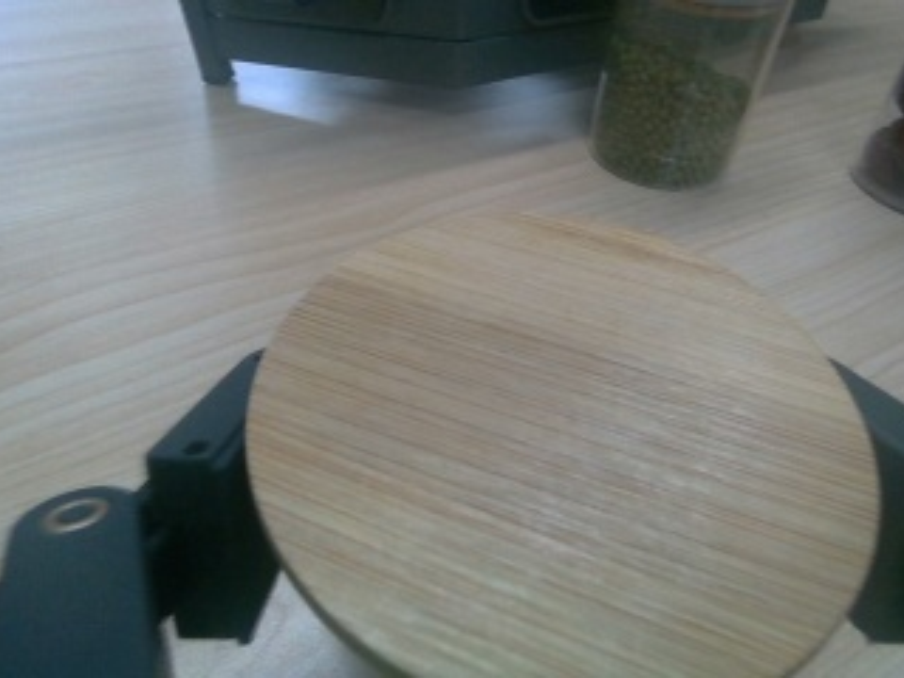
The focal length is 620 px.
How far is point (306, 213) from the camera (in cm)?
23.6
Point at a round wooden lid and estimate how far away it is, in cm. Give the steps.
Position in the image: (560, 459)
Edges: (250, 447), (868, 447)
Apparent span = 868 - 250 = 618 px
Real span ~ 6.2 cm
Distance = focal length * real span / apparent span = 620 * 6.2 / 618 = 6.2 cm
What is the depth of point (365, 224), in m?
0.233
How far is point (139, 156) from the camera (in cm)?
26.0
